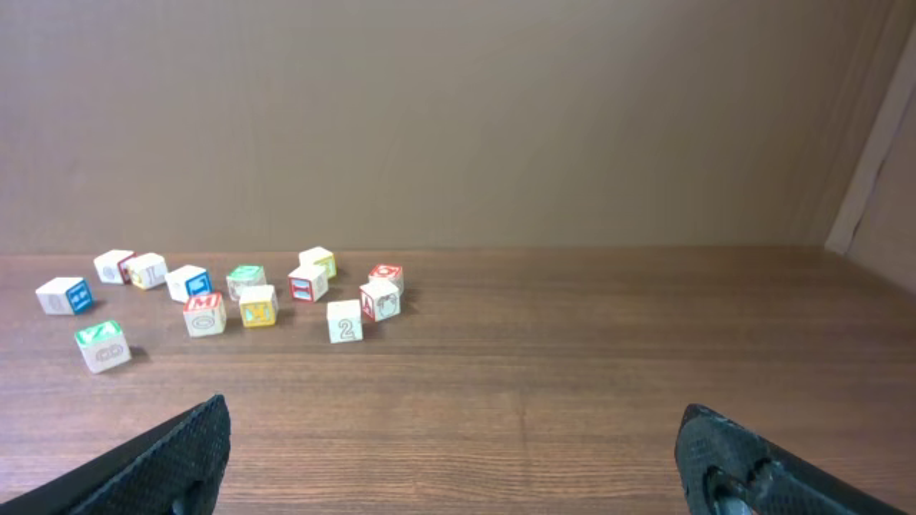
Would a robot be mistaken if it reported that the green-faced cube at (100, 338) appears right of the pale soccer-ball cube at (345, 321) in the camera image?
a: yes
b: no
a
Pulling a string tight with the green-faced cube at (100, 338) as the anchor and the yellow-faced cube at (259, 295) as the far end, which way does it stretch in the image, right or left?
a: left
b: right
b
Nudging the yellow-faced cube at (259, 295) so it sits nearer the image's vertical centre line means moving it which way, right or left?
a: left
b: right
b
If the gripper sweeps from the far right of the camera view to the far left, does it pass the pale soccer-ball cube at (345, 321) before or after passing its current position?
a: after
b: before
a
